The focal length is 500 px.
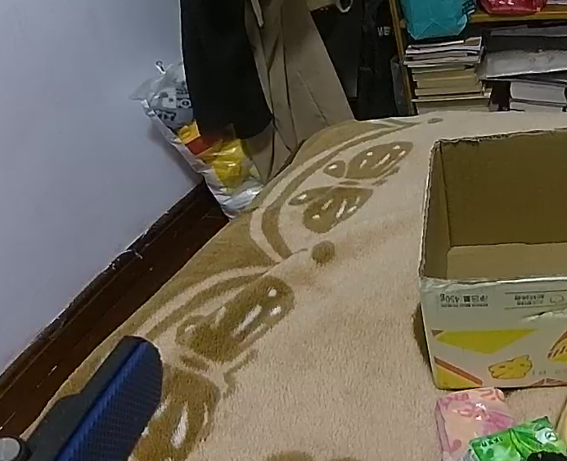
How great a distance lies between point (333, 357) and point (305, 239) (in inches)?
6.71

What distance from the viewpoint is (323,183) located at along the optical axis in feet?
2.014

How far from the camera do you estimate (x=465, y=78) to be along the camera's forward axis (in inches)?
45.10

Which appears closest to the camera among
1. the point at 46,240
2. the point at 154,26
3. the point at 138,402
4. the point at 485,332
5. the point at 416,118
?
the point at 138,402

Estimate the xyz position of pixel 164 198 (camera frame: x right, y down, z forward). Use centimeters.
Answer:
(-33.5, -8.5, 139.3)

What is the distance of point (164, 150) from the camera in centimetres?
135.3

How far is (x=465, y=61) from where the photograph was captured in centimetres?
112.0

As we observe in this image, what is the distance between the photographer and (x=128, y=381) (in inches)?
3.74

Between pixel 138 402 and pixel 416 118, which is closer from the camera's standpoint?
pixel 138 402

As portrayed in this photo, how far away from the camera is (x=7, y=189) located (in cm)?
101.9

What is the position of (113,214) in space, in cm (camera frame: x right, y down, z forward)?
(-44.6, -3.5, 126.7)

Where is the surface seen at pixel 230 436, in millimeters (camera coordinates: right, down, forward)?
(-42, 146, 340)

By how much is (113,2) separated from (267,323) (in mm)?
1052

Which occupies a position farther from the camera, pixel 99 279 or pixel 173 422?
pixel 99 279

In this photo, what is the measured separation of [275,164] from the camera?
1.332 meters

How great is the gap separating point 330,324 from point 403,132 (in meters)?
0.366

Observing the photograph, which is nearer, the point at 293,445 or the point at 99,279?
the point at 293,445

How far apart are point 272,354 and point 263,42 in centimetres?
94.1

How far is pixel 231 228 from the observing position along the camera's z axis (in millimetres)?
597

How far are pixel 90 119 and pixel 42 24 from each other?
0.263m

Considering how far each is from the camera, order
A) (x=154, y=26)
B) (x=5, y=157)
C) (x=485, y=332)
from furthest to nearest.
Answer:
(x=154, y=26) → (x=5, y=157) → (x=485, y=332)

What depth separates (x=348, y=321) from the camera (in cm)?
39.2

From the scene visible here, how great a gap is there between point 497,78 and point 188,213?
3.043 ft
